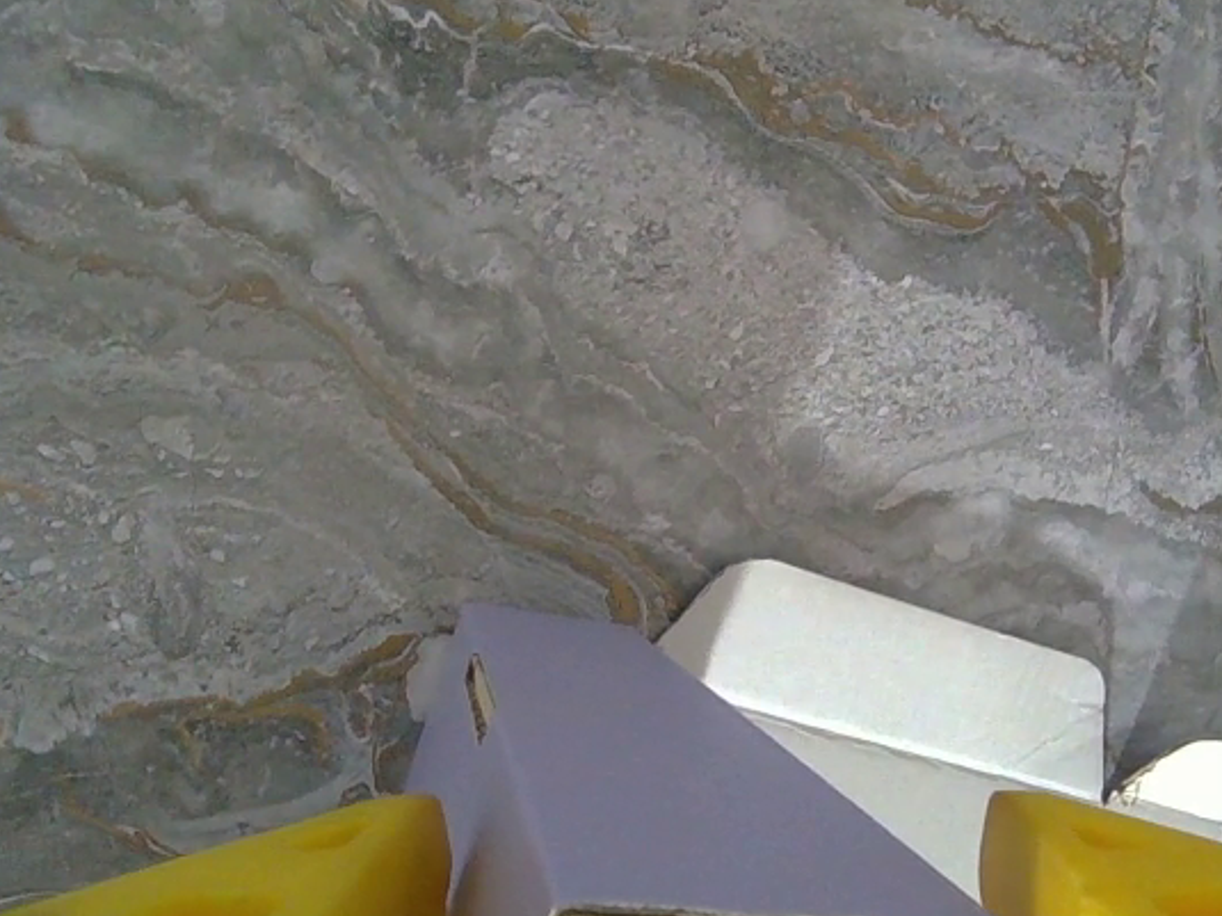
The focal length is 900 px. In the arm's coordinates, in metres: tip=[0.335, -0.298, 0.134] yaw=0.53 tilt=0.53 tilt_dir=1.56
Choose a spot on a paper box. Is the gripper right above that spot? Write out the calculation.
Paper box: pixel (665, 894)
Going straight down, the gripper lands at: (711, 845)
Gap right in the picture ≈ -0.010 m
Gap up in the picture ≈ 0.005 m, after correcting for the viewing angle (in raw pixels, the point is below the landing spot)
Picture right, in the arm's axes = (cos(yaw), sin(yaw)) = (cos(0.53), sin(0.53)) = (0.863, 0.506)
Picture up, in the arm's axes = (-sin(yaw), cos(yaw)) = (-0.506, 0.863)
Move = gap right × picture right + gap up × picture up = -0.010 × (0.863, 0.506) + 0.005 × (-0.506, 0.863) = (-0.011, -0.001) m
New position = tip + move = (0.335, -0.298) + (-0.011, -0.001) = (0.324, -0.299) m
Distance to move = √((-0.011)² + (-0.001)²) = 0.011 m
Lined up (within 0.02 m)? 0.011 < 0.02, so yes
